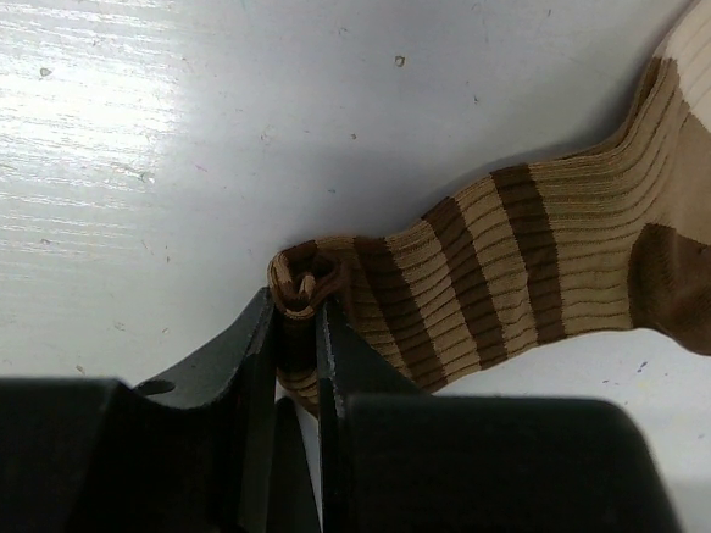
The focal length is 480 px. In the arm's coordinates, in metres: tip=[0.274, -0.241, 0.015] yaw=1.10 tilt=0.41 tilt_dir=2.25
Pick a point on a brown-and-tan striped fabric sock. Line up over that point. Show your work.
Brown-and-tan striped fabric sock: at (590, 240)
Going straight down, the gripper lands at: (299, 300)
Gap right in the image ≈ 0.092 m
Gap up in the image ≈ 0.015 m
Image right, in the arm's axes = (cos(yaw), sin(yaw)) = (cos(1.10), sin(1.10)) = (0.454, 0.891)
Image up, in the arm's axes = (-sin(yaw), cos(yaw)) = (-0.891, 0.454)
Move = gap right × image right + gap up × image up = 0.092 × (0.454, 0.891) + 0.015 × (-0.891, 0.454) = (0.028, 0.089) m
Goal = tip + move = (0.274, -0.241) + (0.028, 0.089) = (0.302, -0.152) m
Length of the move = √(0.028² + 0.089²) = 0.093 m
Lined up already (within 0.02 m)? 0.093 ≥ 0.02, so no
